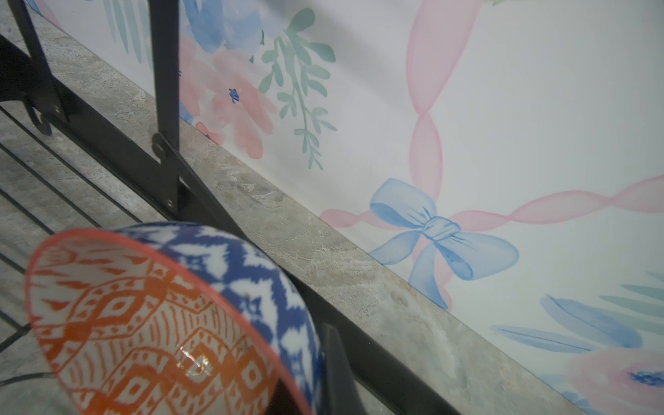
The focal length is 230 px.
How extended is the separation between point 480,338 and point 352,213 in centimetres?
20.7

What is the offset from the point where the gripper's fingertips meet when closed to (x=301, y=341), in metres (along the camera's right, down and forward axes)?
(-0.003, -0.015, -0.028)

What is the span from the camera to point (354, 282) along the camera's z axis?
244mm

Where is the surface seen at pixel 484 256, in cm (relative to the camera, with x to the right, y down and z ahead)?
(16.6, 4.4, 22.7)

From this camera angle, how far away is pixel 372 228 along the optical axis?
26.1cm

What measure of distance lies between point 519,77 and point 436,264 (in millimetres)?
174

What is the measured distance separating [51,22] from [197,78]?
0.640 feet

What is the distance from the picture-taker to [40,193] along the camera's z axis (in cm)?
16.7

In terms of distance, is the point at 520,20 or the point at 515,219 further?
the point at 515,219

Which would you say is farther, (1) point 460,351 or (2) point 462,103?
(1) point 460,351

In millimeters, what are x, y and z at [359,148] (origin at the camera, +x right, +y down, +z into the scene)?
(41, -52, 215)

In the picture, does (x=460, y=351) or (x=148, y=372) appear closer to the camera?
(x=148, y=372)

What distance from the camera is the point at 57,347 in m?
0.095

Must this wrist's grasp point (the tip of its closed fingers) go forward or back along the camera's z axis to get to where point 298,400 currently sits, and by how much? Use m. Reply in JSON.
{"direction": "back", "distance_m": 0.037}

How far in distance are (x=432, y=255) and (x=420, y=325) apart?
0.072 metres

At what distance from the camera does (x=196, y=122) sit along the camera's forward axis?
0.270 meters

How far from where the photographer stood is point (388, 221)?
0.247m

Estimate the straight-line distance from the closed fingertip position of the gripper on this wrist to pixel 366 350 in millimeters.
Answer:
70

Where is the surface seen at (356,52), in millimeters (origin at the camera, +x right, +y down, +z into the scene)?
(31, -109, 174)

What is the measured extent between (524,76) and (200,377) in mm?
249

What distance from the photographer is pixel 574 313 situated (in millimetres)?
223

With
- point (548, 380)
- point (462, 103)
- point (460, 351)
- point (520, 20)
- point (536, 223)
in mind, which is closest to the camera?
point (520, 20)

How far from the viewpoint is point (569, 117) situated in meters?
0.149

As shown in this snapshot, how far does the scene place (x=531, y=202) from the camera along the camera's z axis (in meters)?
0.184

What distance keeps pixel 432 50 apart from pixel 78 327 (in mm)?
240

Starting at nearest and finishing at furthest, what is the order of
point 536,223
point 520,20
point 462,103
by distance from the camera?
point 520,20, point 462,103, point 536,223

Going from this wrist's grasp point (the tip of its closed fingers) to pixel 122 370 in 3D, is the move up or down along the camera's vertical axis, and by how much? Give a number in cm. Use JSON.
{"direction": "down", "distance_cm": 2.1}
